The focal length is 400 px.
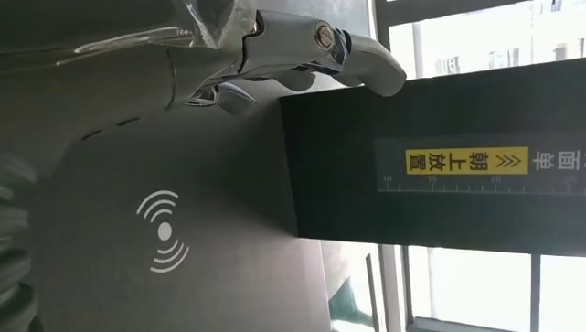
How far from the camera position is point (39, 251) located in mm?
202

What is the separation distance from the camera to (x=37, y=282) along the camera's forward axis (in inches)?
7.89

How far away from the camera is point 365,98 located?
0.357 meters

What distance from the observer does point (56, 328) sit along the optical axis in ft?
0.683
